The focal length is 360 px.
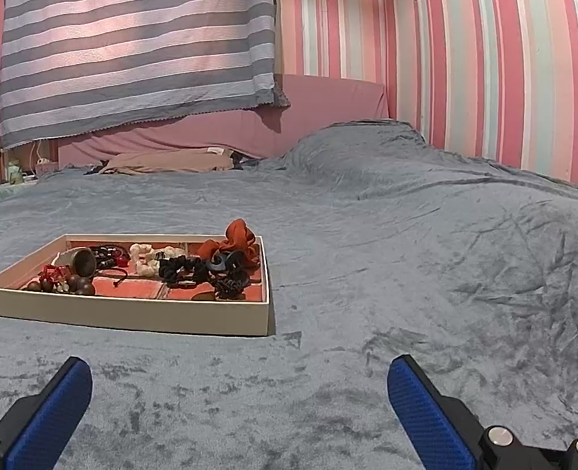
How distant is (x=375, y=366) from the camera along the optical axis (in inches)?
11.33

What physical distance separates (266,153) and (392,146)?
72.0 cm

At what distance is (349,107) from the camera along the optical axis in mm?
2057

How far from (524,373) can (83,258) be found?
52.6 cm

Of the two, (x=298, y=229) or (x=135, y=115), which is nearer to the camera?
(x=298, y=229)

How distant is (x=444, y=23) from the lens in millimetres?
1429

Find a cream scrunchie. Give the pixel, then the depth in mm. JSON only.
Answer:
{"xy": [143, 254], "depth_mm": 476}

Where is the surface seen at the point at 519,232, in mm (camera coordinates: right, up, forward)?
(347, 10, 459)

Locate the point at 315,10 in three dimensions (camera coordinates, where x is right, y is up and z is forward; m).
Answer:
(0.219, 1.416, 1.972)

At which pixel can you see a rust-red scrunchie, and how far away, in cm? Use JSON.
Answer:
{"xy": [240, 238], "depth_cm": 46.2}

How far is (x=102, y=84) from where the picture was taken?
1.718 metres

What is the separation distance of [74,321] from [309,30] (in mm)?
2210

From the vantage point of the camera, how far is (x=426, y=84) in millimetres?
1695

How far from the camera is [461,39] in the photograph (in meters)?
1.339

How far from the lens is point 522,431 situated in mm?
204

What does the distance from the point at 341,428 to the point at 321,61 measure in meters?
2.225

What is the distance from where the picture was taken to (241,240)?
1.515 ft

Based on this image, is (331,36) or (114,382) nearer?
(114,382)
